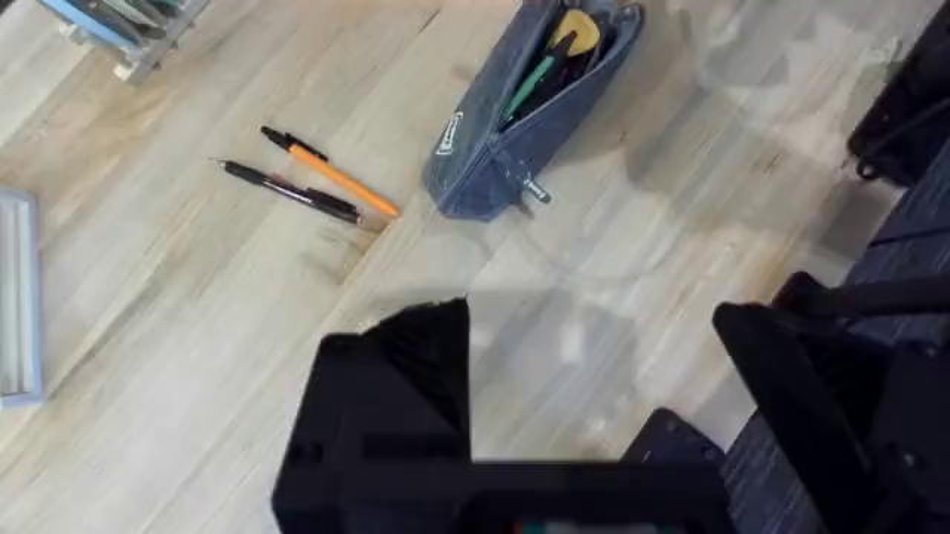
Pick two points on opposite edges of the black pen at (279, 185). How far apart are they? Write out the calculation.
True span ≈ 14.6 cm
Opposite edges: (214, 159), (362, 218)
Apparent span = sqrt((362 - 214)^2 + (218 - 159)^2) = 159 px
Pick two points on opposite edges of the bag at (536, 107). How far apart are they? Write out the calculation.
True span ≈ 9.0 cm
Opposite edges: (477, 75), (575, 128)
Apparent span = sqrt((575 - 477)^2 + (128 - 75)^2) = 111 px
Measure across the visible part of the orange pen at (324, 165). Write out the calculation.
True span ≈ 14.6 cm
Opposite edges: (262, 126), (399, 212)
Apparent span = sqrt((399 - 262)^2 + (212 - 126)^2) = 162 px
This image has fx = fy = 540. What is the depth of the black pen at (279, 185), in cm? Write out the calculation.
Depth = focal length * true span / apparent span = 540 * 14.6 / 159 = 49.6 cm
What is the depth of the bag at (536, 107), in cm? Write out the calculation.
Depth = focal length * true span / apparent span = 540 * 9.0 / 111 = 43.8 cm
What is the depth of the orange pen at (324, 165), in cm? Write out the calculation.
Depth = focal length * true span / apparent span = 540 * 14.6 / 162 = 48.7 cm
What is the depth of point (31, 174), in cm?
48.3
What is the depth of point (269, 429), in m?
0.464
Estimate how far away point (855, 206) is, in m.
0.497
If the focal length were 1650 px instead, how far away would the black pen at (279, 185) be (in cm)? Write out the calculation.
Depth = focal length * true span / apparent span = 1650 * 14.6 / 159 = 151.5 cm
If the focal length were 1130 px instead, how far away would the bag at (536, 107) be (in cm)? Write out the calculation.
Depth = focal length * true span / apparent span = 1130 * 9.0 / 111 = 91.6 cm
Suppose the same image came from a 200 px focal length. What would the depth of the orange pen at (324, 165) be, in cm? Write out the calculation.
Depth = focal length * true span / apparent span = 200 * 14.6 / 162 = 18.0 cm
